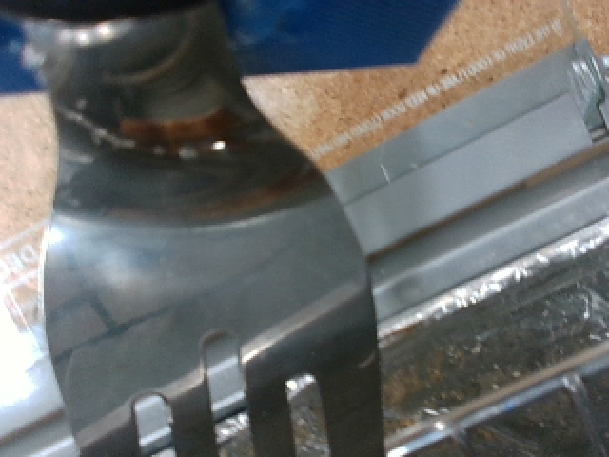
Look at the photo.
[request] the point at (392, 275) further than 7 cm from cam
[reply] Yes
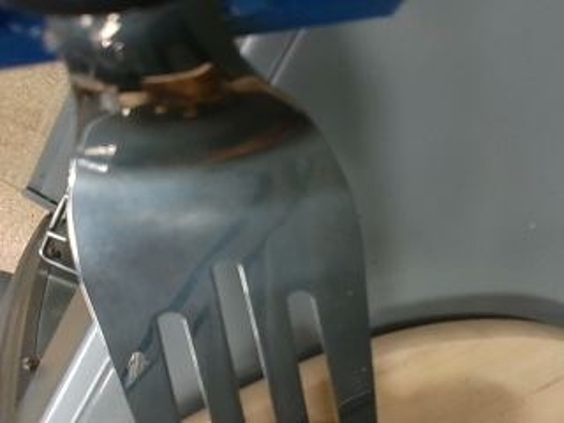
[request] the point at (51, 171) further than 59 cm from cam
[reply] No
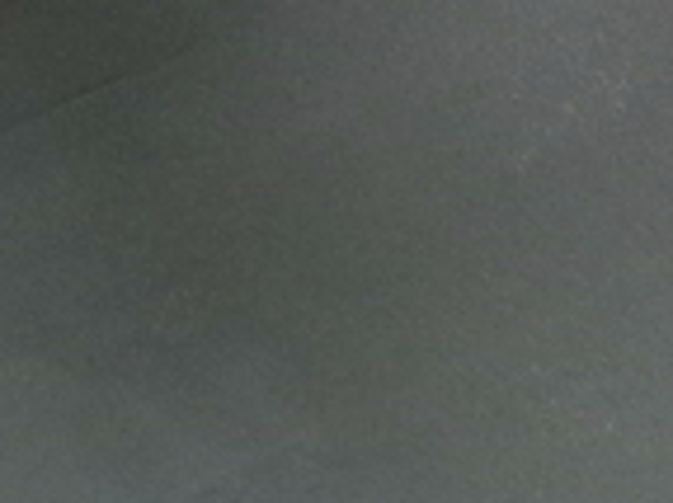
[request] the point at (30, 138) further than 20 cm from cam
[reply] Yes
